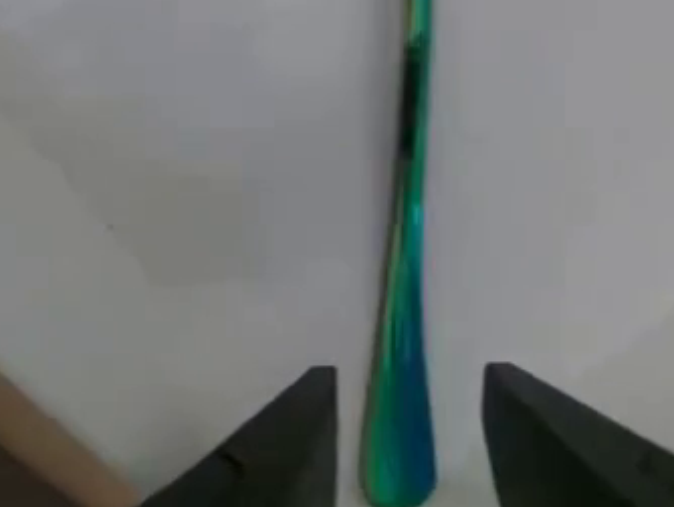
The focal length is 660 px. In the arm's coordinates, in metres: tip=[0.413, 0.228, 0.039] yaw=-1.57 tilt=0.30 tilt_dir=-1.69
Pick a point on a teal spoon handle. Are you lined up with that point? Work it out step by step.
Teal spoon handle: pixel (400, 308)
Going straight down, the gripper lands at: (345, 303)
Gap right in the image ≈ 0.012 m
Gap up in the image ≈ -0.002 m
Image right, in the arm's axes = (cos(yaw), sin(yaw)) = (cos(-1.57), sin(-1.57)) = (0.001, -1.000)
Image up, in the arm's axes = (-sin(yaw), cos(yaw)) = (1.000, 0.001)
Move = gap right * image right + gap up * image up = 0.012 * (0.001, -1.000) + (-0.002) * (1.000, 0.001) = (-0.002, -0.012) m
New position = tip + move = (0.413, 0.228) + (-0.002, -0.012) = (0.411, 0.216) m
Distance to move = sqrt((-0.002)^2 + (-0.012)^2) = 0.012 m
Lined up (within 0.02 m)? 0.012 < 0.02, so yes
